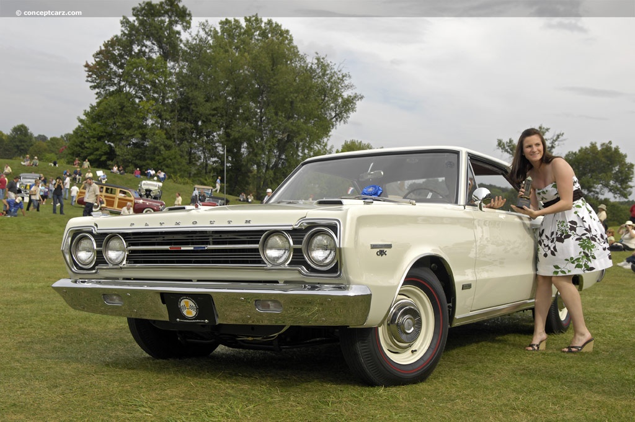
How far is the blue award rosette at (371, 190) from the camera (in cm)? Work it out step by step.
Edges: (362, 189), (382, 192)
Actual size ≈ 15.9 cm
Size in pixels = √((382 - 362)² + (192 - 189)²) = 20 px
Focal length ≈ 630 px
Depth = focal length × actual size / size in pixels = 630 × 15.9 / 20 = 500.9 cm
